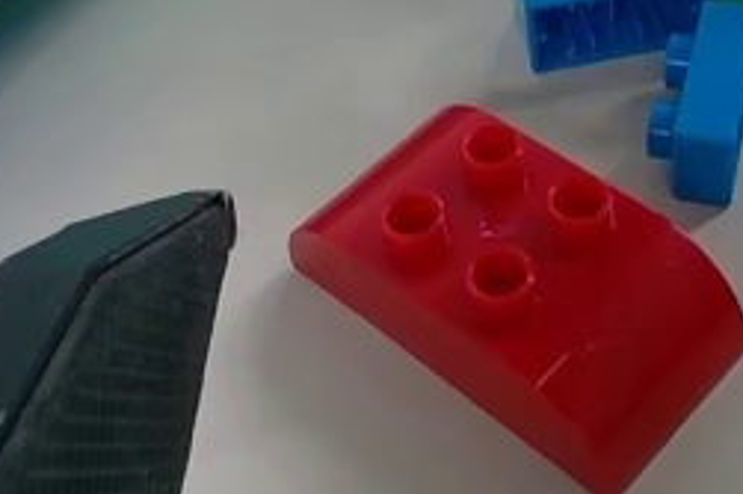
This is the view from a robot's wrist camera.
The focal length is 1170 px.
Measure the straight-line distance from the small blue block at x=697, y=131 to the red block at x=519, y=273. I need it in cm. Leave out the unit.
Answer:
3.9
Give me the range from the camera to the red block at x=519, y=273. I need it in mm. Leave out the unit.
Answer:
152
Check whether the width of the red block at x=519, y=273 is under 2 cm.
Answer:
No
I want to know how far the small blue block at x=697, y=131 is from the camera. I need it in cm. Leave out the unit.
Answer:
17.5
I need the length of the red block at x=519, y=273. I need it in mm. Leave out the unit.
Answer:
56
